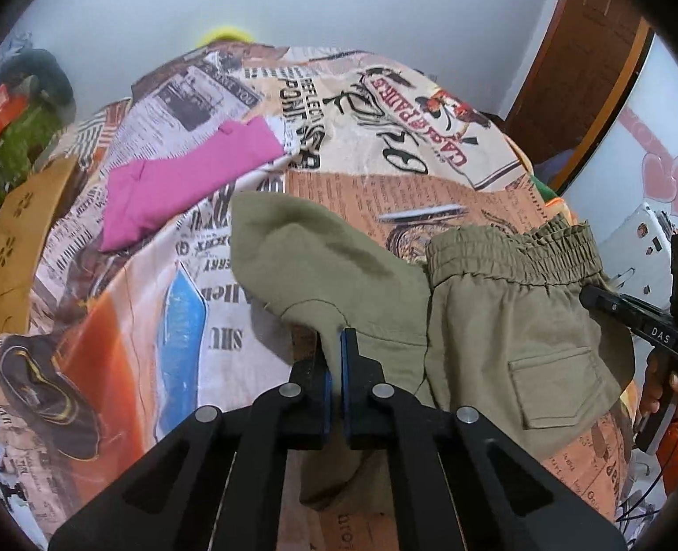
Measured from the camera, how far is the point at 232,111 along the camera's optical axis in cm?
39.8

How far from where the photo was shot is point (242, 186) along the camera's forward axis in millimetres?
251

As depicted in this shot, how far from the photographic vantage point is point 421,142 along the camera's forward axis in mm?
353

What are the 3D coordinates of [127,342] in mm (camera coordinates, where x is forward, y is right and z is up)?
(177, -183, -59)

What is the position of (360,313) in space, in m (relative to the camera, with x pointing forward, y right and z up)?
(0.143, 0.011, -0.020)

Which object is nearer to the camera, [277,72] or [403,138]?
[403,138]

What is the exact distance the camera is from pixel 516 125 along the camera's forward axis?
162.1 cm

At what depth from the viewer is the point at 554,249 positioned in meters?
0.181

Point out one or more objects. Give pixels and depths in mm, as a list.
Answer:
- folded pink garment (186, 184): 263 mm
- flapped pocket (552, 386): 124 mm
- bedspread (168, 320): 177 mm
- olive pants (490, 320): 156 mm

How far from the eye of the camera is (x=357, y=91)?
42.5cm

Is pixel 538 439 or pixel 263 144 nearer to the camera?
pixel 538 439

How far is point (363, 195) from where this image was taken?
30.4cm

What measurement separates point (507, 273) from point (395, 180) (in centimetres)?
19.1

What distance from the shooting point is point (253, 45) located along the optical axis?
456 millimetres

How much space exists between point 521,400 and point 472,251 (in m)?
0.112

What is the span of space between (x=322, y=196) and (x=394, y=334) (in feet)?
0.618

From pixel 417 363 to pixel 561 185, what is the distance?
1454 millimetres

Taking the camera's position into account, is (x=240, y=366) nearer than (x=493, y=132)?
Yes
